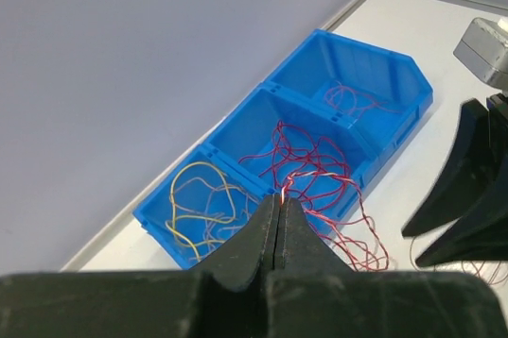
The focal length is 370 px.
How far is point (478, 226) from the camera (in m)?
0.238
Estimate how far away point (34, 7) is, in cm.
49.0
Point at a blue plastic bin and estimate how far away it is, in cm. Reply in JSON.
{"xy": [368, 85], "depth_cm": 69.1}
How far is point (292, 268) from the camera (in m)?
0.076
